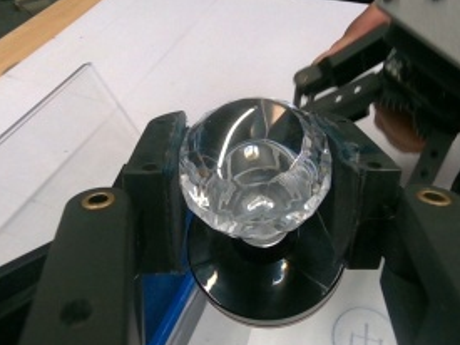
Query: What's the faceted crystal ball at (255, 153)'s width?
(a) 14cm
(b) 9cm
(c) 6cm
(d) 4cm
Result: (d) 4cm
